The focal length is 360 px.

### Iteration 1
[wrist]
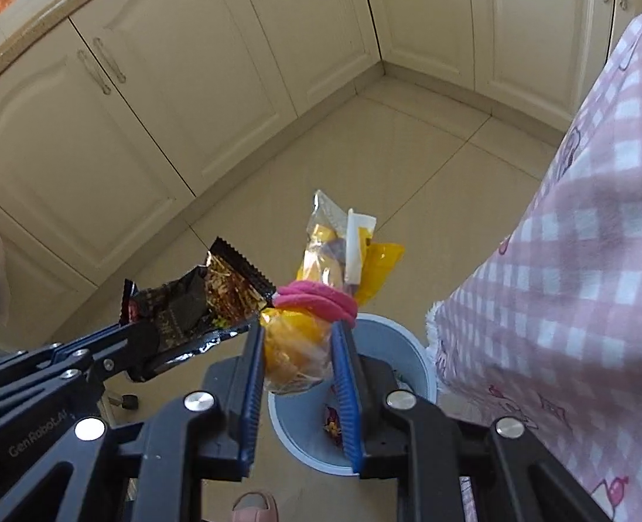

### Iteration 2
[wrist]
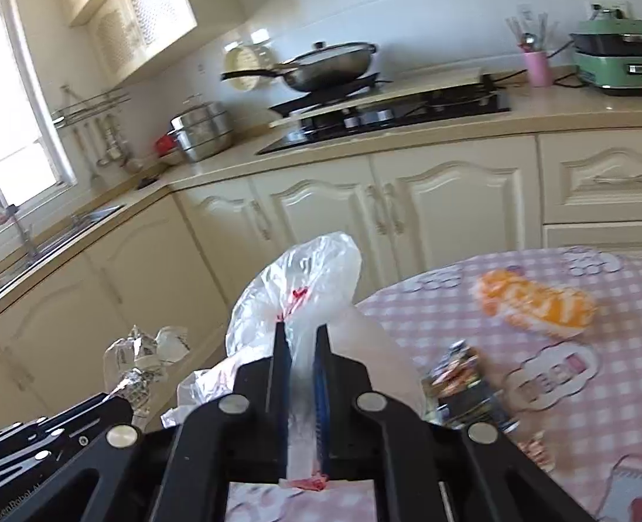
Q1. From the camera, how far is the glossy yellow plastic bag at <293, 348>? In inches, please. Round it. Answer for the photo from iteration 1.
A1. 5in

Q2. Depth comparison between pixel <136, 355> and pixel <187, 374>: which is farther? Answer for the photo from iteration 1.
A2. pixel <187, 374>


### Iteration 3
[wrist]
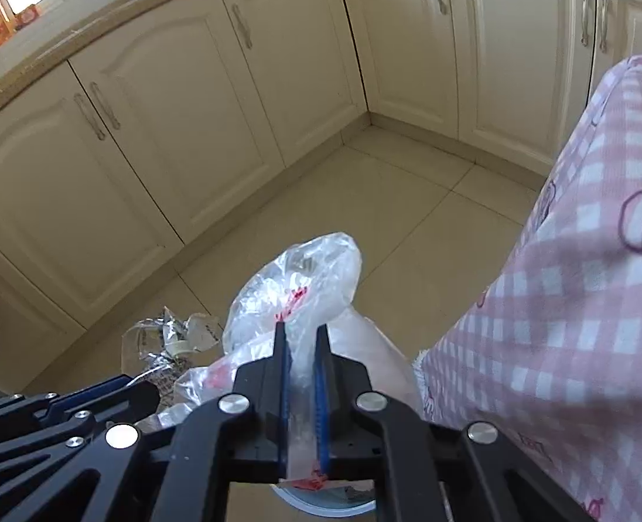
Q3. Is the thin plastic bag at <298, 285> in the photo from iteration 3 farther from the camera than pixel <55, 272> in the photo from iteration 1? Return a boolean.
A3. false

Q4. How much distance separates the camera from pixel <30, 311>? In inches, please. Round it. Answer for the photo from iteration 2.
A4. 32in


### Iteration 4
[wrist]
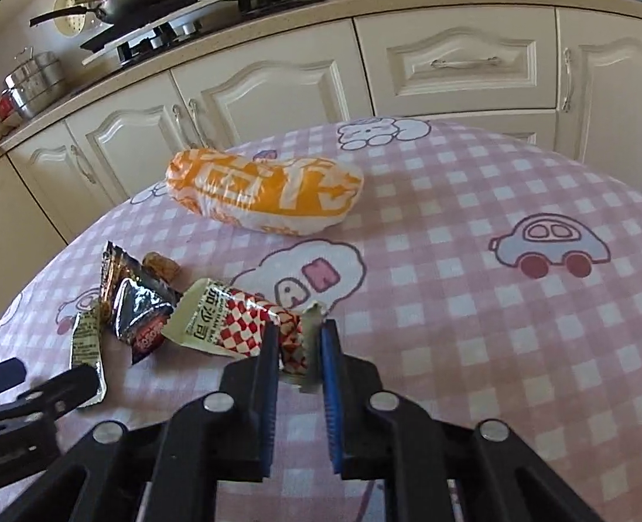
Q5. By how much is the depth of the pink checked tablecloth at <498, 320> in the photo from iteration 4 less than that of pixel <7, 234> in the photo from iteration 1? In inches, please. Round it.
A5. 21in

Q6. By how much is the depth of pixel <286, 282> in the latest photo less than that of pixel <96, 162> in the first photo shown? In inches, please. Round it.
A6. 23in

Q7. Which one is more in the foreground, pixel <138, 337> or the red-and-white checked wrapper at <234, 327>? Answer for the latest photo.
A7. the red-and-white checked wrapper at <234, 327>

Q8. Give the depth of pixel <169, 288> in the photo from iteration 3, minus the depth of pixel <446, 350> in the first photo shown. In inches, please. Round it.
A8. 28in

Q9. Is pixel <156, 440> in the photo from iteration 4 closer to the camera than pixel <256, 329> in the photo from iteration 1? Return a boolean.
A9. true

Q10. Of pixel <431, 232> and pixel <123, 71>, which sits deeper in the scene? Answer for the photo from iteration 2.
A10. pixel <123, 71>

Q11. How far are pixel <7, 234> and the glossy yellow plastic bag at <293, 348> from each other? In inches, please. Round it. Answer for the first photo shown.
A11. 39in

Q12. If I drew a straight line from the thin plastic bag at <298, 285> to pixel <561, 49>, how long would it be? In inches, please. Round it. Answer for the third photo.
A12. 36in

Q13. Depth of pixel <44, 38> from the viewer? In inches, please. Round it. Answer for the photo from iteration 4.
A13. 42in

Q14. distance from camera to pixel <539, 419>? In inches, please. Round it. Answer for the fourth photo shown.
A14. 4in

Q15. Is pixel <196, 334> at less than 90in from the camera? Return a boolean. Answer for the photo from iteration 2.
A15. true

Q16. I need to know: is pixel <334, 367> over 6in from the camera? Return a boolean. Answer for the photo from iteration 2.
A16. false

